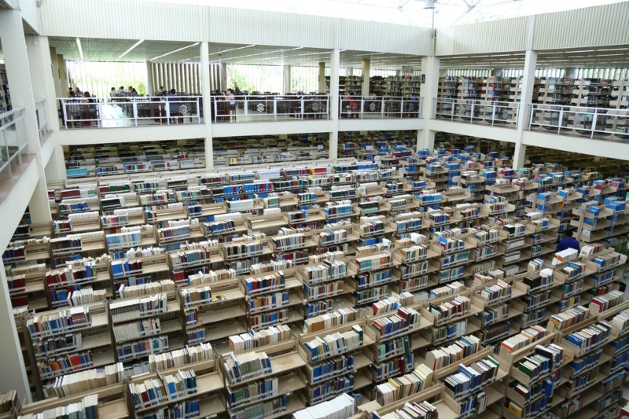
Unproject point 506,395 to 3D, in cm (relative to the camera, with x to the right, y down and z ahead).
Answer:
(232, 225, 525)

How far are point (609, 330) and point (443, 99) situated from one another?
42.4 feet

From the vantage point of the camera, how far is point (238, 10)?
13.3 m

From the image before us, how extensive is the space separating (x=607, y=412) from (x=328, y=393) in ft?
13.0

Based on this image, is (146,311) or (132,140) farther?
(132,140)

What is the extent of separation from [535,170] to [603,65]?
944cm

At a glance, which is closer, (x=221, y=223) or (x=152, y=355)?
(x=152, y=355)

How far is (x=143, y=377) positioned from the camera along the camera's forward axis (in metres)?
4.70

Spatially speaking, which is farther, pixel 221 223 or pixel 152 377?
pixel 221 223

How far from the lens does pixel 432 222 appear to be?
9797mm

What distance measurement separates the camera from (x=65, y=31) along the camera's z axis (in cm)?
1146

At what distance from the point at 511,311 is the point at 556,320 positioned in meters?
1.33

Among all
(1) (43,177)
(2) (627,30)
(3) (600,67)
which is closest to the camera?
(1) (43,177)

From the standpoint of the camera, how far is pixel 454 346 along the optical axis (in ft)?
17.7

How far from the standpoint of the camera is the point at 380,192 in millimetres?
11500

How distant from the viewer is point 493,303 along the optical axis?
6.71 m

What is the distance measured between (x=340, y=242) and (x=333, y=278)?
5.30ft

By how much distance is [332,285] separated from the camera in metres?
7.20

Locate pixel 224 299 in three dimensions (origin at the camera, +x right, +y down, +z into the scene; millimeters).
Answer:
(-1331, 1337, 6441)

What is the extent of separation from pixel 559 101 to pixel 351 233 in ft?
38.4

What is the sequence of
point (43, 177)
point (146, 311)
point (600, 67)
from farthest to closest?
point (600, 67)
point (43, 177)
point (146, 311)

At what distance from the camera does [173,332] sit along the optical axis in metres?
6.68

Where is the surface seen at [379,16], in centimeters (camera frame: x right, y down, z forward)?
(348, -1037, 2336)
